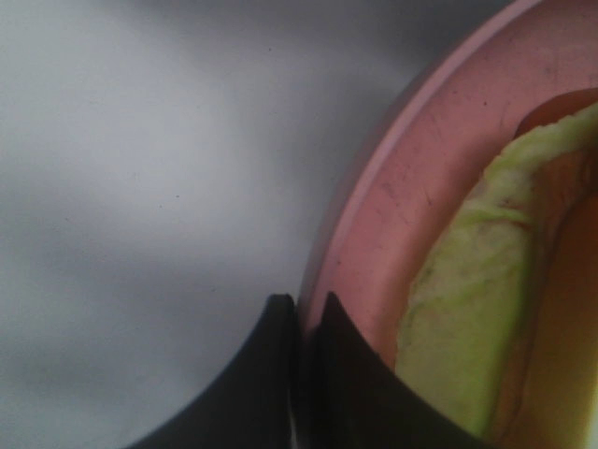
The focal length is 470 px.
true distance point (x=38, y=231) to point (x=448, y=210)	183 mm.
point (x=38, y=231) camera distance	218 mm.
camera proximity point (x=448, y=210) vs point (x=30, y=36)	Point (x=448, y=210).
